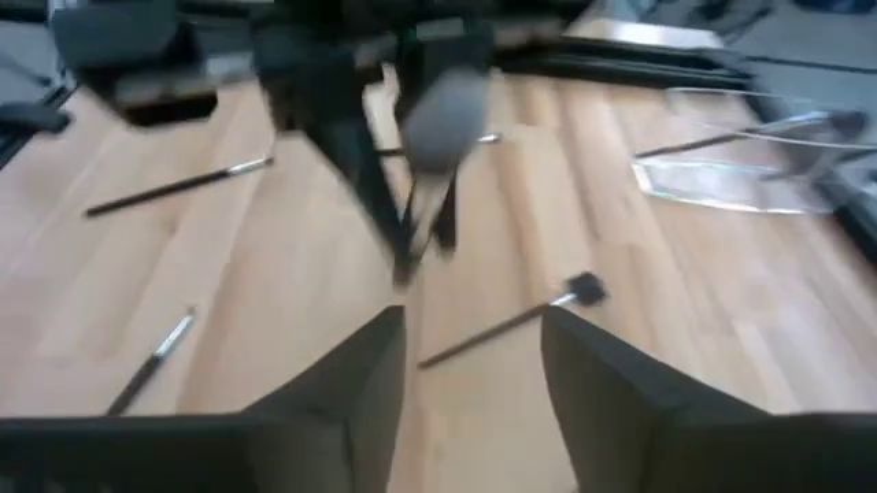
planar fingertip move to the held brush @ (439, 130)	0.9 cm left, 4.0 cm up.
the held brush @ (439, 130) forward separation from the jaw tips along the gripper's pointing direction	6.2 cm.
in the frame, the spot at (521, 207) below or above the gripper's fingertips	Above.
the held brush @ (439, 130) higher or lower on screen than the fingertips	Higher.
